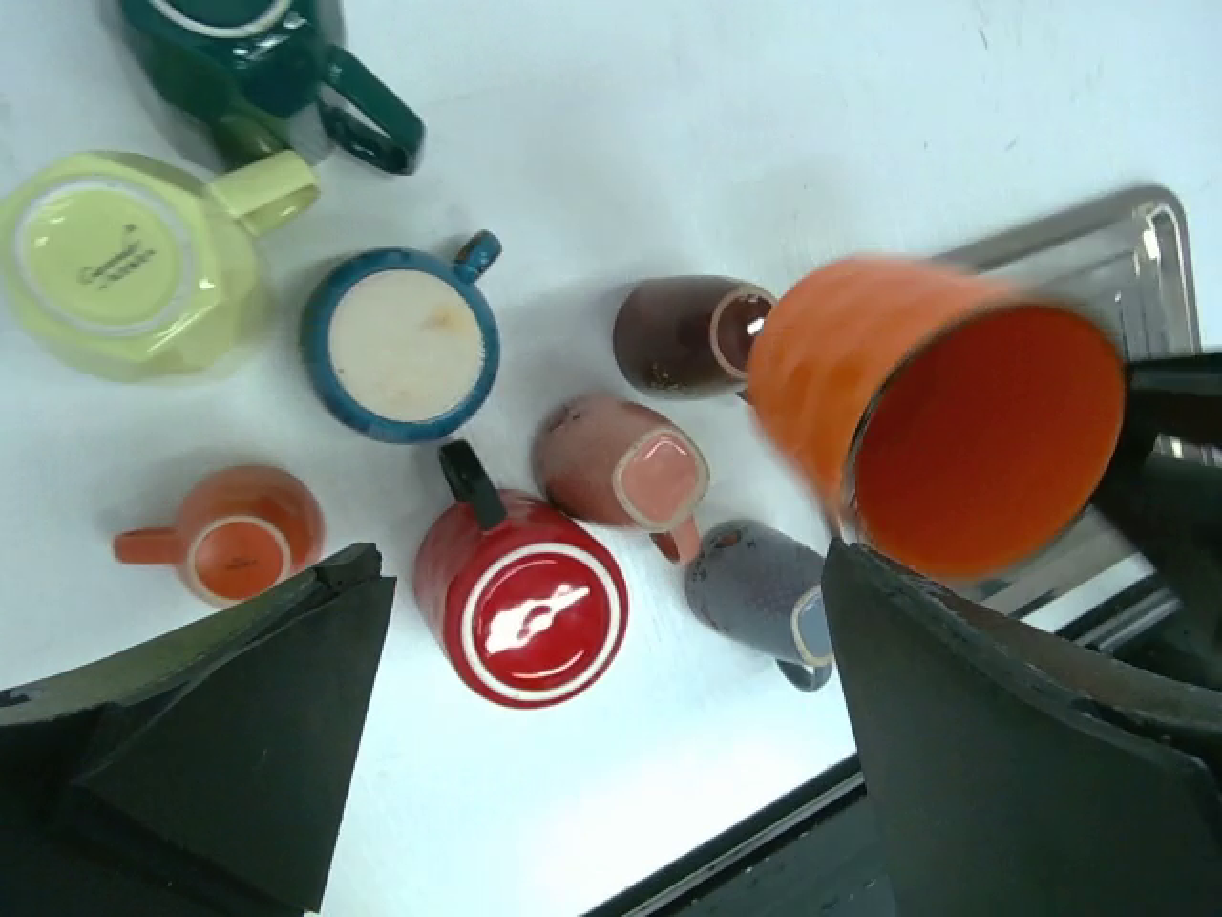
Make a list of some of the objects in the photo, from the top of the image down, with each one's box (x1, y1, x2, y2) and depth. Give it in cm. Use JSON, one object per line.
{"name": "dark green mug", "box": [118, 0, 424, 174], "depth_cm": 24.5}
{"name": "yellow-green mug", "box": [0, 151, 319, 380], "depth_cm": 22.8}
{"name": "metal tray", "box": [941, 185, 1199, 617], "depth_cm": 53.5}
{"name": "blue mug", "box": [300, 231, 502, 443], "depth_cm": 30.5}
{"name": "brown mug", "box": [613, 275, 777, 397], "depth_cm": 35.3}
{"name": "brown mug", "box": [533, 394, 708, 564], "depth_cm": 33.0}
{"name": "red mug", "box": [412, 441, 628, 709], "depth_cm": 31.3}
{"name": "gray mug", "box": [685, 520, 834, 692], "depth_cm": 39.1}

